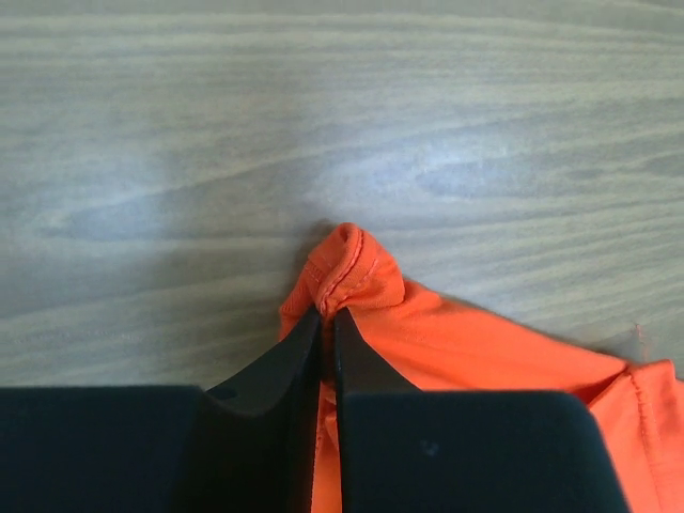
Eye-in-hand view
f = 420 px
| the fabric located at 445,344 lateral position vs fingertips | Right: 4.7 centimeters. |
